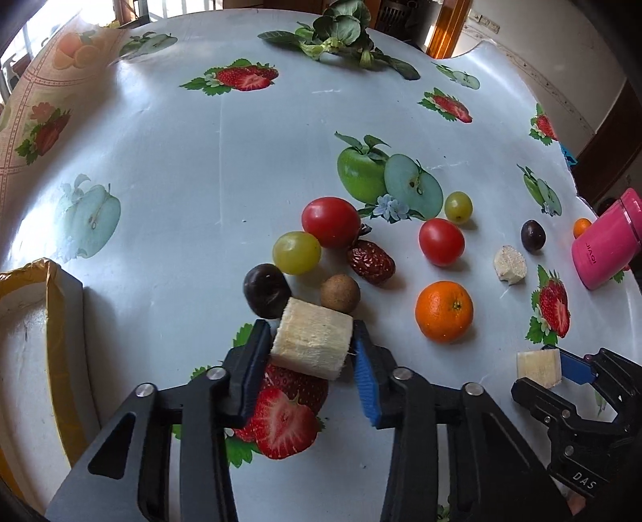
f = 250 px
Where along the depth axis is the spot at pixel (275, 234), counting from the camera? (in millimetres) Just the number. 147
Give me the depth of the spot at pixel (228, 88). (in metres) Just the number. 0.173
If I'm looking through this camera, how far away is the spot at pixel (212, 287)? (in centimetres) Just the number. 13.1
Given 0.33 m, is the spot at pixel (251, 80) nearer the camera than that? Yes
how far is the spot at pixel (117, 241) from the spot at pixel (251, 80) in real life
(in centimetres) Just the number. 18.1
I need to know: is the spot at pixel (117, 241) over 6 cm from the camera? Yes
